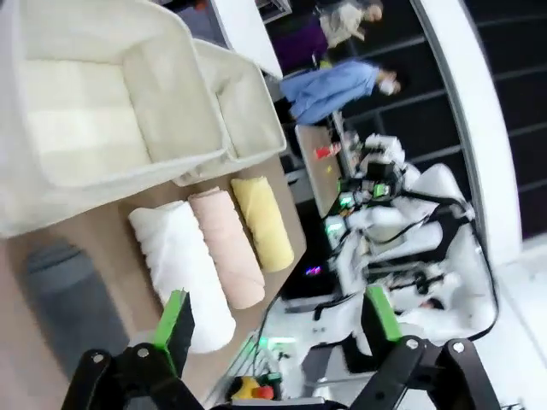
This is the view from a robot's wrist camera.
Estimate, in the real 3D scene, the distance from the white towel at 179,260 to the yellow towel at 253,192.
0.303m

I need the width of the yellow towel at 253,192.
0.076m

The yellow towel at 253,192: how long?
0.211m

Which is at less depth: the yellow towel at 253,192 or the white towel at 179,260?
the white towel

